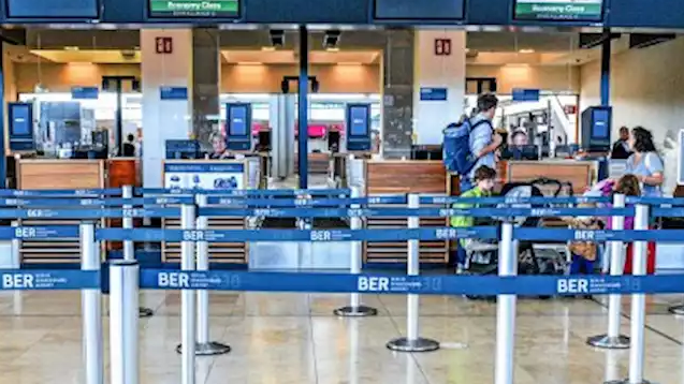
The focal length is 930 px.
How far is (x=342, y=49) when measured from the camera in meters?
20.2

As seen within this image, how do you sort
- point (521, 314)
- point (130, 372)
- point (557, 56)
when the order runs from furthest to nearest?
point (557, 56), point (521, 314), point (130, 372)

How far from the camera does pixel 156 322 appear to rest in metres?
7.80

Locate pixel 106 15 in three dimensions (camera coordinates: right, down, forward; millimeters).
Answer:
(-2743, -2060, 11029)

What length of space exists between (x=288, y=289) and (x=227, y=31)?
15410 millimetres

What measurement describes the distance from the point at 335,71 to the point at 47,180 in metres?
11.6

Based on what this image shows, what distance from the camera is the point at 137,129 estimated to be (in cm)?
2294

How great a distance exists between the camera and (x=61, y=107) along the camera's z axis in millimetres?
14115

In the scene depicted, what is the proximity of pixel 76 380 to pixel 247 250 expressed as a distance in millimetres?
5301

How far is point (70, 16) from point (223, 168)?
8.19 ft

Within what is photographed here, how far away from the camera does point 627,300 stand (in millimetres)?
9315

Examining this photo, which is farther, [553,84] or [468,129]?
[553,84]

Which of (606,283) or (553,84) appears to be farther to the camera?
(553,84)

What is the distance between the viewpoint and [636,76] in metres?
22.6

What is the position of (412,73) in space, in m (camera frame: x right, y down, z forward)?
(1.33, -2.21, 17.35)

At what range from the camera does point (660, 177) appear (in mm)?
9473

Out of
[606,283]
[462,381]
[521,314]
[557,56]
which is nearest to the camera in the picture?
[606,283]

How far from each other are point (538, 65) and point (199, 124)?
10.6 meters

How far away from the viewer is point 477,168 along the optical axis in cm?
919

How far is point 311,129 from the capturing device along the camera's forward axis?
901 inches

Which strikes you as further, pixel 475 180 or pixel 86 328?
pixel 475 180

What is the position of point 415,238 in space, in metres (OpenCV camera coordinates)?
(0.46, 0.30, 5.85)

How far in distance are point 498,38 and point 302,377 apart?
14600 mm
